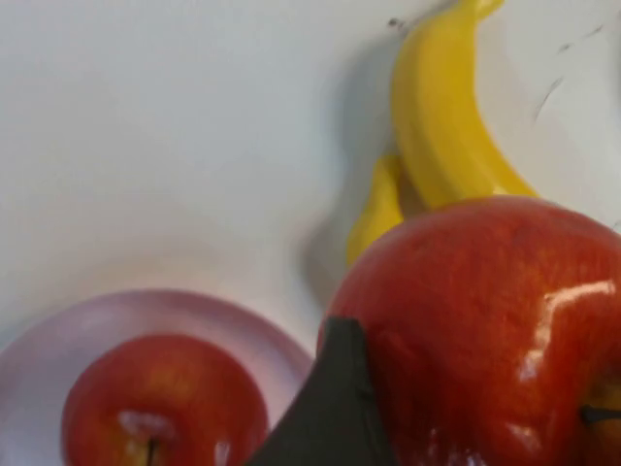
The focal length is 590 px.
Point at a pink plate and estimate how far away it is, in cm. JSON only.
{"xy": [44, 361], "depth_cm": 27.8}
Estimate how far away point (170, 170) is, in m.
0.282
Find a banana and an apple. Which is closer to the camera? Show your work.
Banana: at (451, 159), depth ≈ 25.0 cm
Apple: at (165, 400), depth ≈ 21.0 cm
Depths: 21.0 < 25.0
Closer: apple
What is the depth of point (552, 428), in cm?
8.7
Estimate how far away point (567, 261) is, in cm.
9.7
